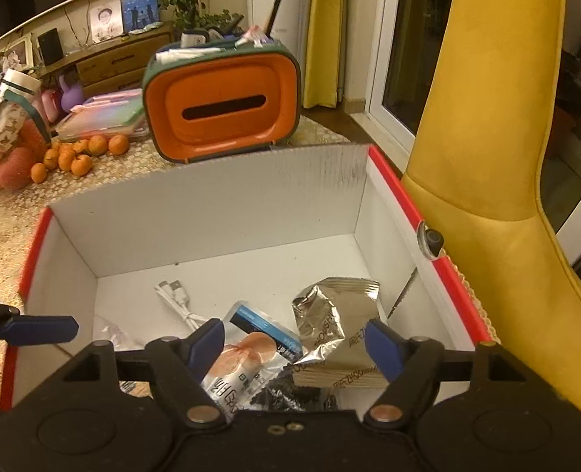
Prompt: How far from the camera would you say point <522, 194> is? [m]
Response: 0.281 meters

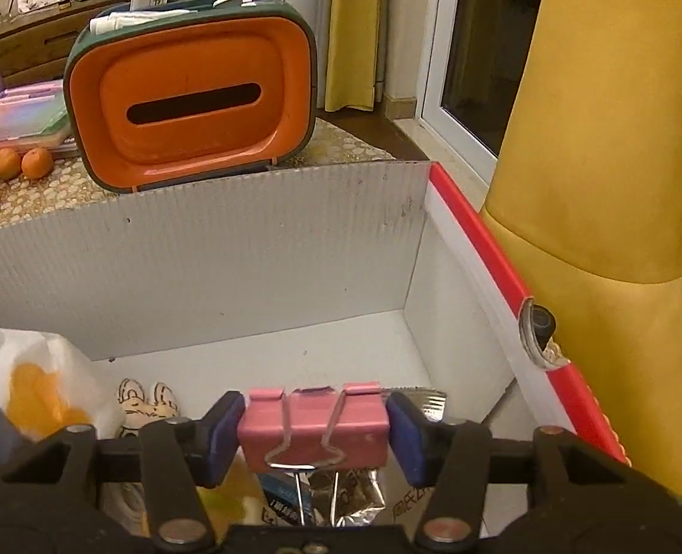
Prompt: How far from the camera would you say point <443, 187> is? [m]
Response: 0.195 meters

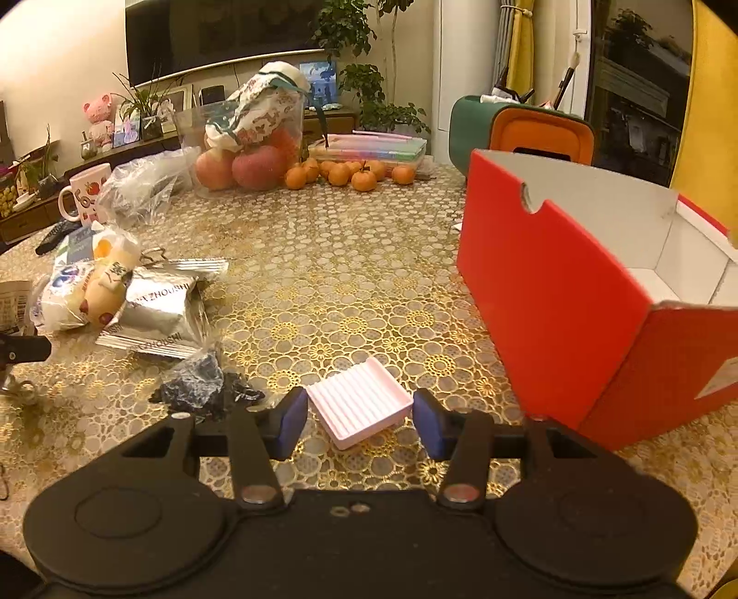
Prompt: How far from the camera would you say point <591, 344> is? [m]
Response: 0.116 meters

